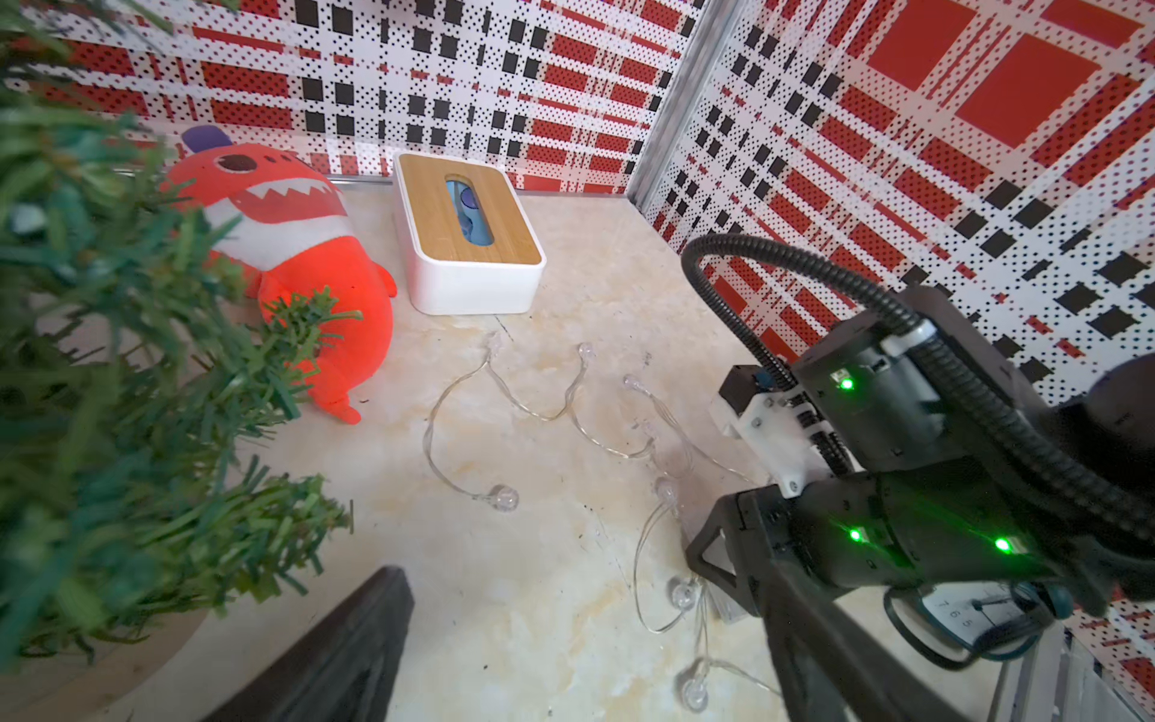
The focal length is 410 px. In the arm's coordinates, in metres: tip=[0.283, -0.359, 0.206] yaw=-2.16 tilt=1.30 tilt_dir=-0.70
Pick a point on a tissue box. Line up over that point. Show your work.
Tissue box: at (479, 274)
Spot straight below the gripper: (457, 713)
Offset right in the picture ≈ -0.053 m, after correcting for the viewing angle (in raw pixels, the point is right of the landing spot)
Offset up in the picture ≈ 0.286 m
Picture right, in the arm's axes = (cos(yaw), sin(yaw)) = (cos(-2.16), sin(-2.16)) = (-0.556, -0.831)
Picture up, in the arm's axes = (-sin(yaw), cos(yaw)) = (0.831, -0.556)
Move = offset right · picture right + offset up · picture up = -0.053 · (-0.556, -0.831) + 0.286 · (0.831, -0.556) = (0.267, -0.115) m
Target = tip + move = (0.283, -0.359) + (0.267, -0.115) = (0.550, -0.474) m
Length of the move = √(0.267² + (-0.115)²) = 0.291 m
Lined up already (within 0.02 m)? 0.291 ≥ 0.02, so no
